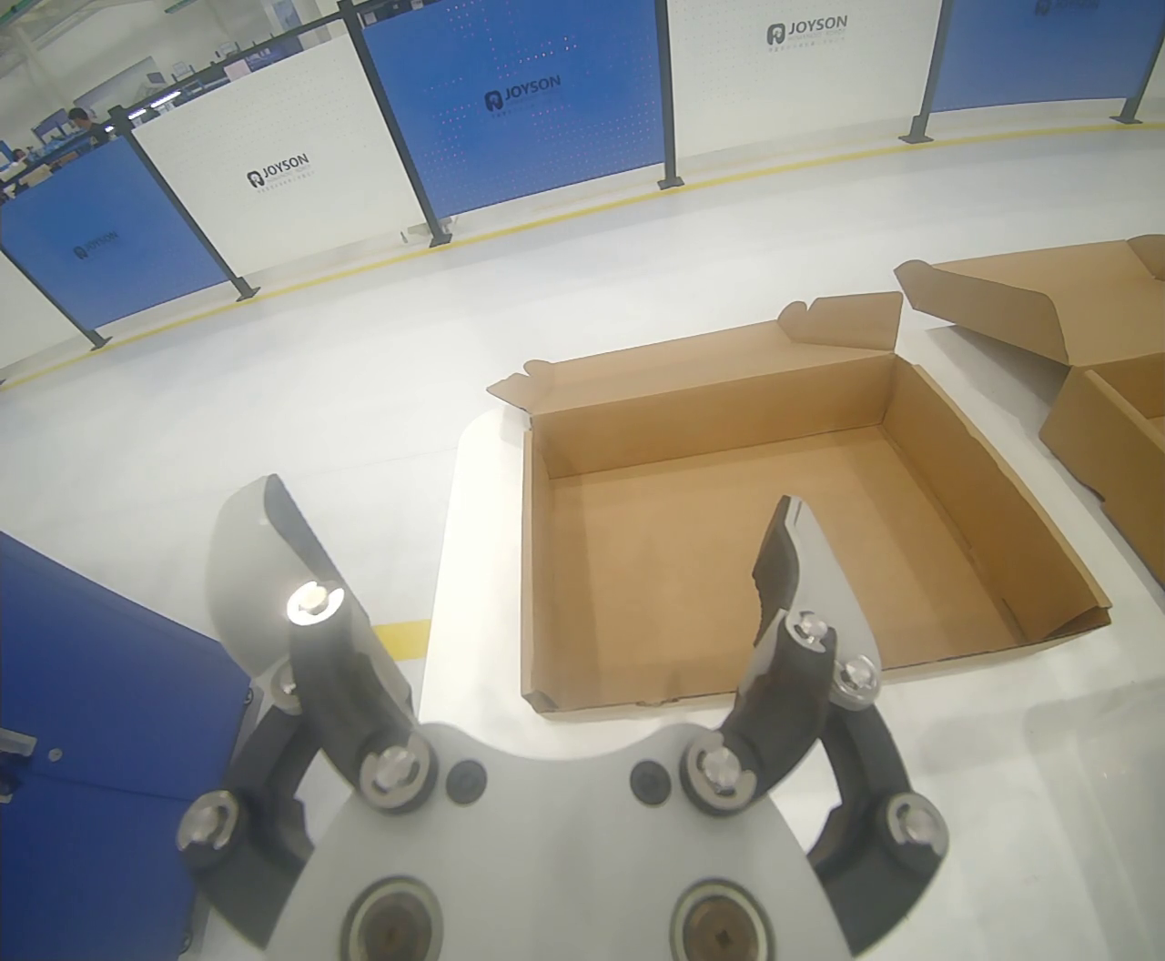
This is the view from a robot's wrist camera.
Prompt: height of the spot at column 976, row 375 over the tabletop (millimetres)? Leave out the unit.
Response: 0

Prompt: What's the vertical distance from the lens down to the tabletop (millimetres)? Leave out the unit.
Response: 312

